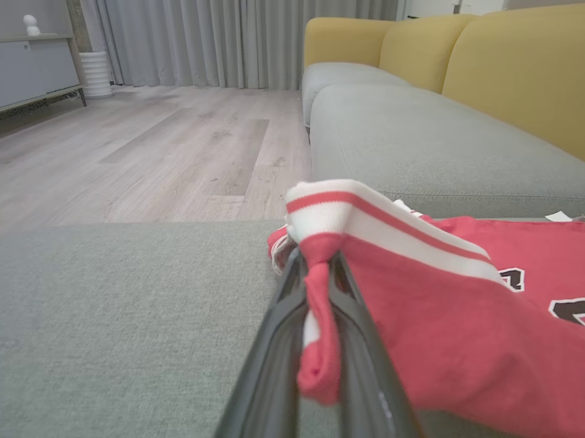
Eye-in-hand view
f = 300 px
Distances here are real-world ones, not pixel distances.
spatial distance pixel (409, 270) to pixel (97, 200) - 1284 millimeters.
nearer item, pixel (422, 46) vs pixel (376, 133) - Pixel (376, 133).
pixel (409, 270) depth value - 108 millimeters.
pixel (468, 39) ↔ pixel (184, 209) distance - 1316 millimeters.
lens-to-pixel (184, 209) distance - 1082 millimeters.
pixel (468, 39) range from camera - 1178 millimeters.
